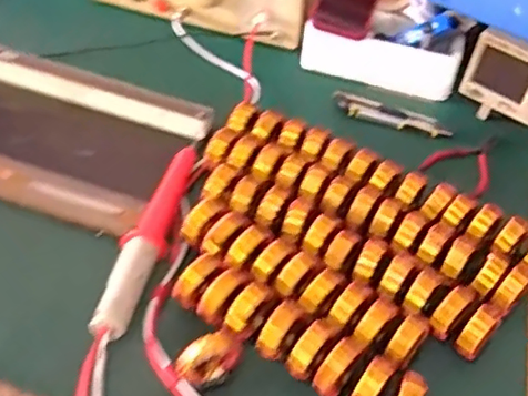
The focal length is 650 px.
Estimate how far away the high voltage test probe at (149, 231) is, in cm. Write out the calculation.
Endpoints: (189, 145), (97, 334)
Physical size ≈ 21.2 cm
Apparent size = √((189 - 97)² + (334 - 145)²) = 210 px
Depth = focal length × physical size / apparent size = 650 × 21.2 / 210 = 65.6 cm
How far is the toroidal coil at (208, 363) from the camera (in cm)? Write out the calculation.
Endpoints: (230, 331), (189, 383)
Physical size ≈ 5.7 cm
Apparent size = √((230 - 189)² + (383 - 331)²) = 66 px
Depth = focal length × physical size / apparent size = 650 × 5.7 / 66 = 56.1 cm
